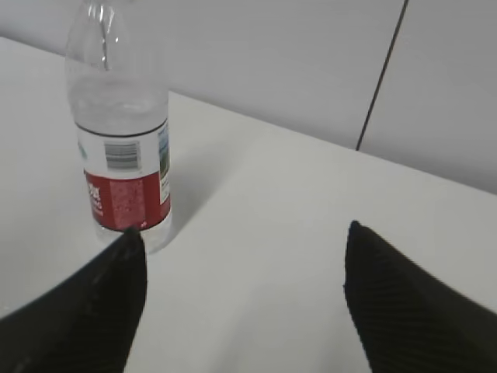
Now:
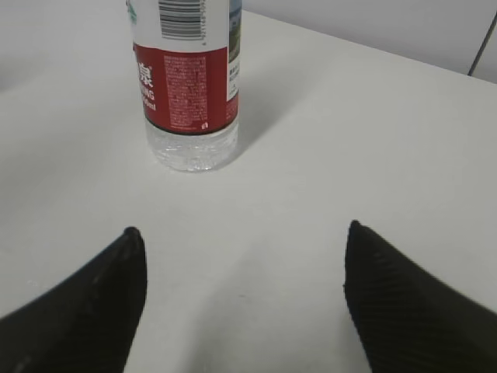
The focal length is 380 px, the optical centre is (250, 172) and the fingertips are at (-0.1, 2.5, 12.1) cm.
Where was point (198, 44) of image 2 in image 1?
[136, 173]
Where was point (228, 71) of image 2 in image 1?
[161, 185]
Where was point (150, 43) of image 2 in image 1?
[98, 173]
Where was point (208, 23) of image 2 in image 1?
[143, 160]
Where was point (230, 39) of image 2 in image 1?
[160, 165]
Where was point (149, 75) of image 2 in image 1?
[97, 192]
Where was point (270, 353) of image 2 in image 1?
out of view
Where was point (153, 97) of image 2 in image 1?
[101, 207]
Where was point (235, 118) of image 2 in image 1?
[169, 211]
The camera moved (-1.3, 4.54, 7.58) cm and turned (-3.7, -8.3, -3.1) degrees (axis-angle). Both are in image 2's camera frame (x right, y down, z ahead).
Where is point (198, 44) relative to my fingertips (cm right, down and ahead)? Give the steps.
In image 1: (136, 173)
Lens distortion: small
Corrected for the turn = (136, 173) rotated by (3.7, 8.3, 3.1) degrees = (194, 144)
Parallax in y = 144 - 44 = 100 px
Pixels from centre = 144 - 172 = -28 px
Depth = (focal length * move down - pixels from centre * move ahead) / parallax = (380 * 4.54 - (-28) * 7.58) / 100 = (1725.2 - (-212.24)) / 100 = 1937.44 / 100 = 19.4 cm
Right of the camera = (x - centre x) * depth / focal length = (198 - 250) * 19.4 / 380 = -2.7 cm
Down from the camera = (y - centre y) * depth / focal length = (44 - 172) * 19.4 / 380 = -6.5 cm
From the fingertips = (right, down, depth) - fingertips = (-2.7, -6.5, 19.4) - (-0.1, 2.5, 12.1) = (-2.6, -9.0, 7.3) cm
Between the fingers? no
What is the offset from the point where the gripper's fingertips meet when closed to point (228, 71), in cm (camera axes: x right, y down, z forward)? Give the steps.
In image 1: (161, 185)
Lens distortion: small
Corrected for the turn = (161, 185) rotated by (3.7, 8.3, 3.1) degrees = (218, 157)
Parallax in y = 157 - 71 = 86 px
Pixels from centre = 157 - 172 = -15 px
Depth = (focal length * move down - pixels from centre * move ahead) / parallax = (380 * 4.54 - (-15) * 7.58) / 86 = (1725.2 - (-113.7)) / 86 = 1838.9 / 86 = 21.4 cm
Right of the camera = (x - centre x) * depth / focal length = (228 - 250) * 21.4 / 380 = -1.2 cm
Down from the camera = (y - centre y) * depth / focal length = (71 - 172) * 21.4 / 380 = -5.7 cm
From the fingertips = (right, down, depth) - fingertips = (-1.2, -5.7, 21.4) - (-0.1, 2.5, 12.1) = (-1.1, -8.2, 9.3) cm
Between the fingers? no
